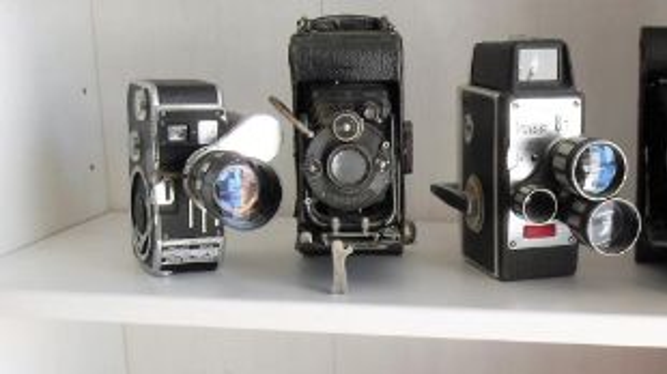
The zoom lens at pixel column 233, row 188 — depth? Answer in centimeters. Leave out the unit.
120.7

